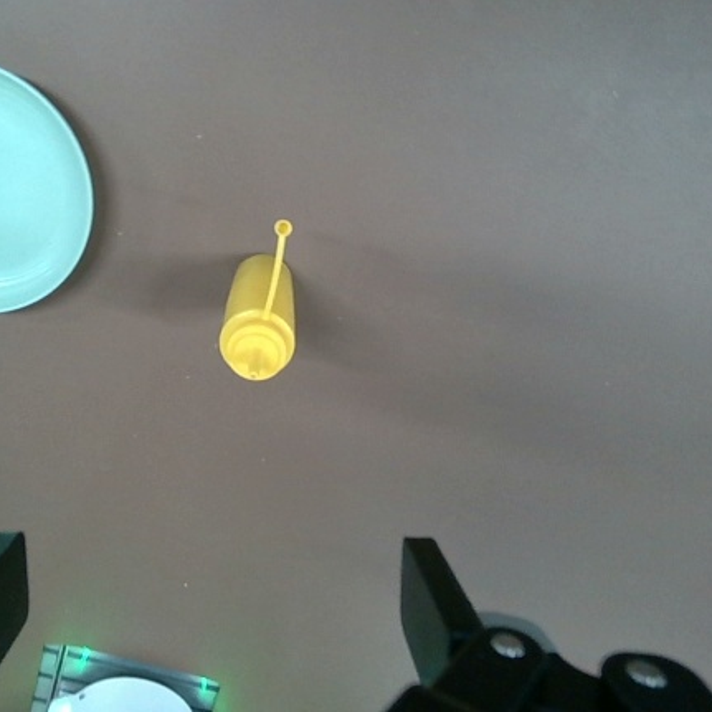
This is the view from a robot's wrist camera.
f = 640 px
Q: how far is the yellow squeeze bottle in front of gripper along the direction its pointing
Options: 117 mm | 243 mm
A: 243 mm
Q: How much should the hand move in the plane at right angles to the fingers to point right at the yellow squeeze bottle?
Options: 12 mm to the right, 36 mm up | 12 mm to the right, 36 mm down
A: 12 mm to the right, 36 mm up
